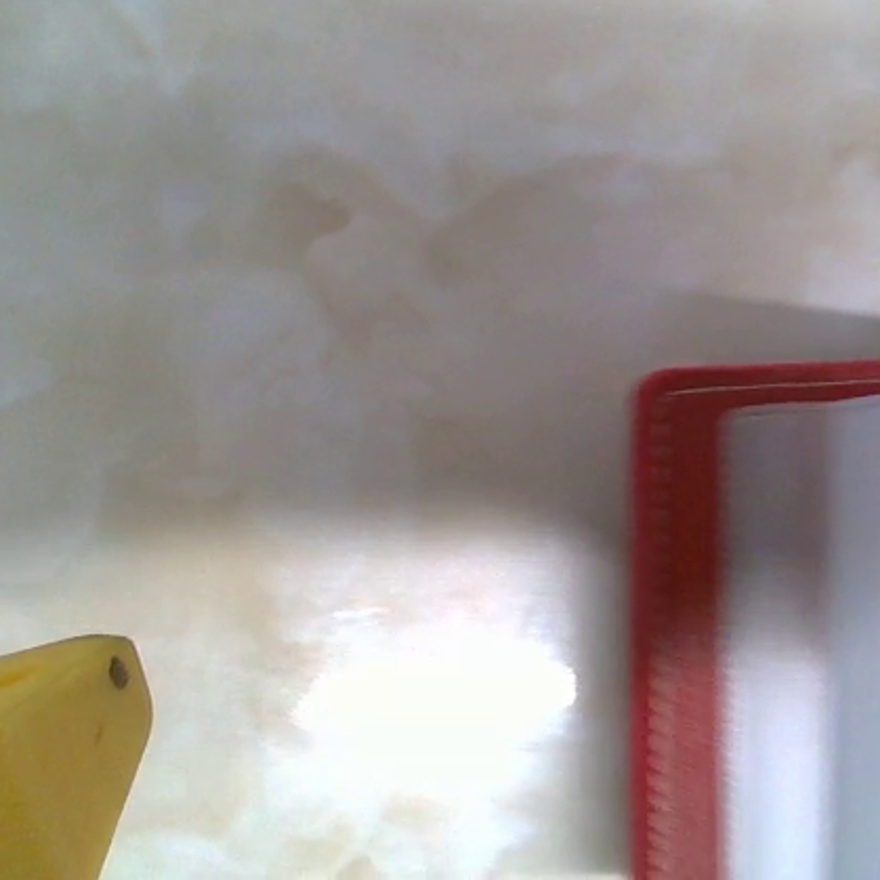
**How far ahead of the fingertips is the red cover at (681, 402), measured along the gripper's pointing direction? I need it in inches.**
2.0 in more.

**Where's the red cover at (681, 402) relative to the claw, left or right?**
Right!

